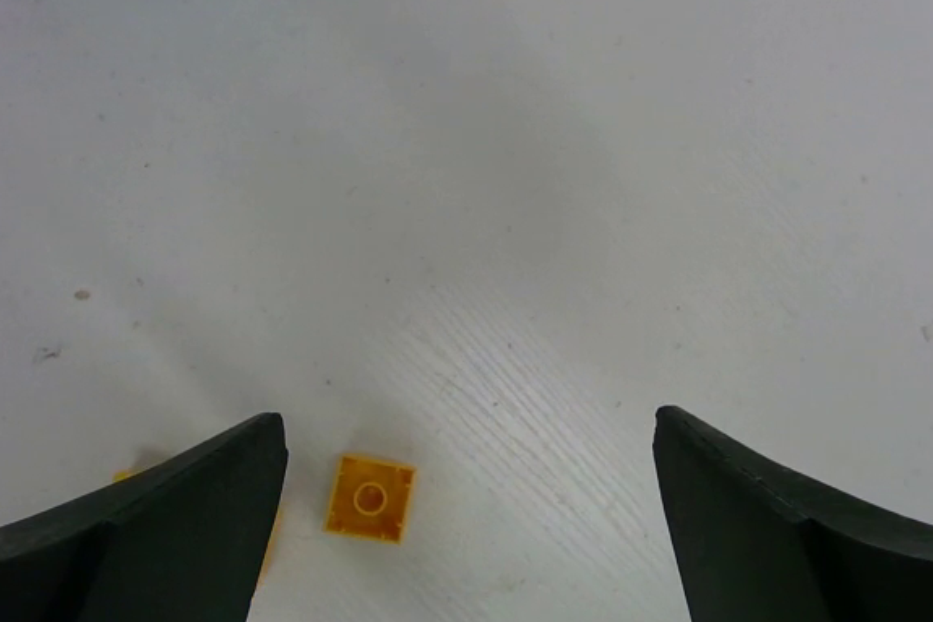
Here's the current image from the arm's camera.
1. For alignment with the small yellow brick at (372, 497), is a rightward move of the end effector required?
No
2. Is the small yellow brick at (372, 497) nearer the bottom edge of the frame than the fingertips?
Yes
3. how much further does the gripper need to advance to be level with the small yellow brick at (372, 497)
38 mm
